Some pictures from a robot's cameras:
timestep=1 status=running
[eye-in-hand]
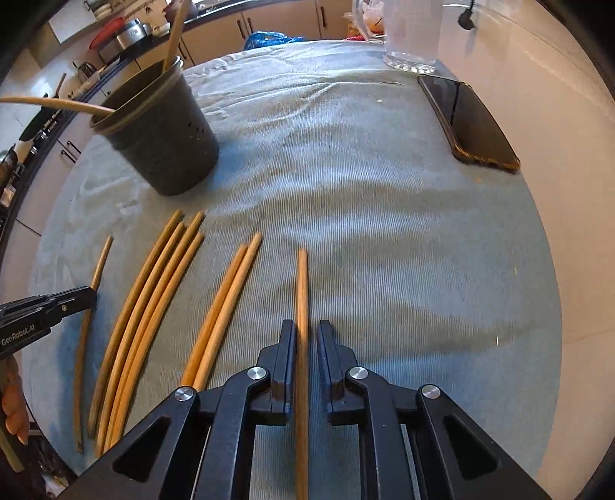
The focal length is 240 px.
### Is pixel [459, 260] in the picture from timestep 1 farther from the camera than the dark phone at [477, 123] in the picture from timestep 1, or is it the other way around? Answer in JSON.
{"estimate": "dark phone at [477, 123] in the picture from timestep 1"}

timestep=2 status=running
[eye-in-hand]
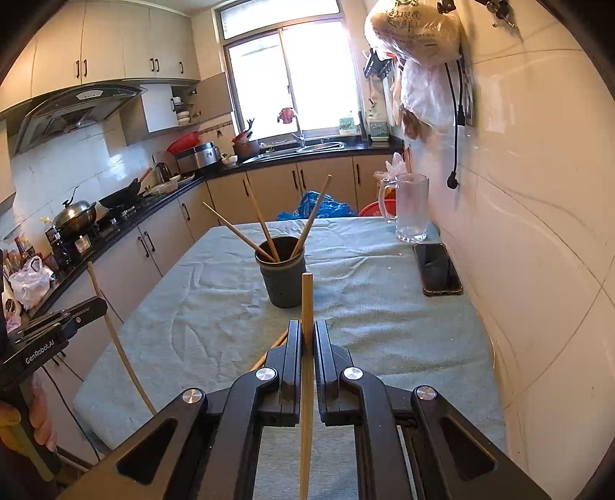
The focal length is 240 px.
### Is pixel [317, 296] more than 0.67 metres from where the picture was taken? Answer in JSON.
{"estimate": false}

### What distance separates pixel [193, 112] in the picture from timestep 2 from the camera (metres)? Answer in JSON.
{"estimate_m": 1.741}

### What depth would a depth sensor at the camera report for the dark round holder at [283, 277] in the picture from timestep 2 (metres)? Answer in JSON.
{"estimate_m": 0.367}

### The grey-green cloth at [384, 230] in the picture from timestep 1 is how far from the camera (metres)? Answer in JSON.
{"estimate_m": 0.142}

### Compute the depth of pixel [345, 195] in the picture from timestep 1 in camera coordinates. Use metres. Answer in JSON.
{"estimate_m": 0.154}

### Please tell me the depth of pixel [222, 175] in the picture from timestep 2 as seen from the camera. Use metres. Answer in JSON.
{"estimate_m": 1.578}

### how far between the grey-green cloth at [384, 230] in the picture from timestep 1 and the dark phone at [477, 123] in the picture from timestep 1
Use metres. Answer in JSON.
{"estimate_m": 0.180}

